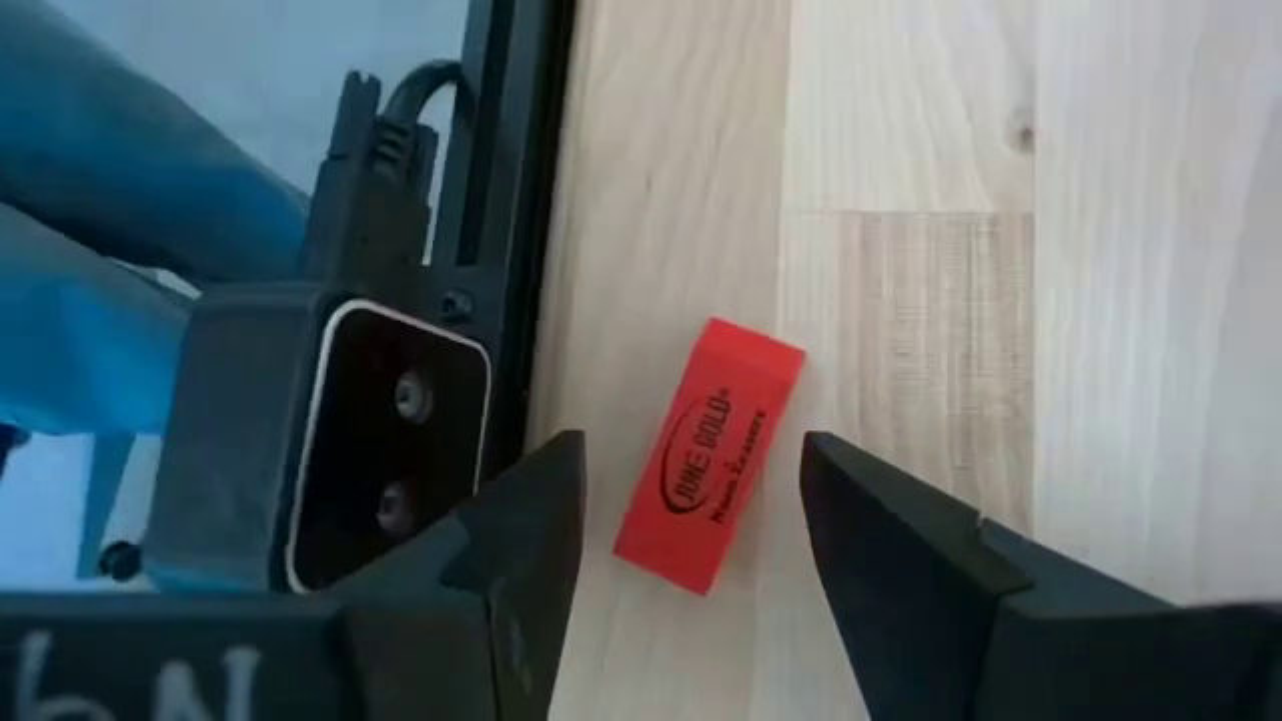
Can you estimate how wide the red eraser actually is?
Just about 0.020 m.
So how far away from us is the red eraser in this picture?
The depth is 0.126 m.
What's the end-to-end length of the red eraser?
0.050 m, roughly.
